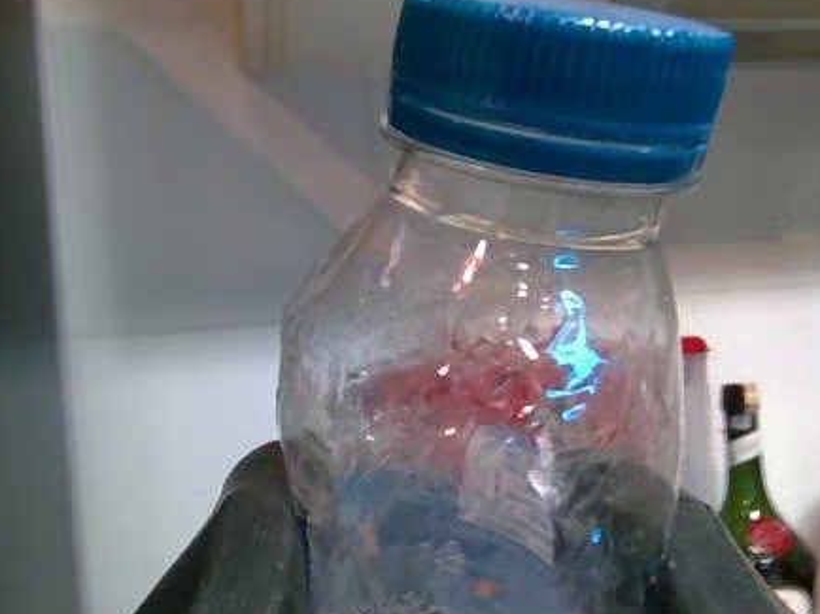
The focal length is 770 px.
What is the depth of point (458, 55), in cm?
6.3
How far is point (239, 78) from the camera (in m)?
0.635
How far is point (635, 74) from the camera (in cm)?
6.0
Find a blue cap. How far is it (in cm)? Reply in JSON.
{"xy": [548, 84], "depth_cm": 6.1}
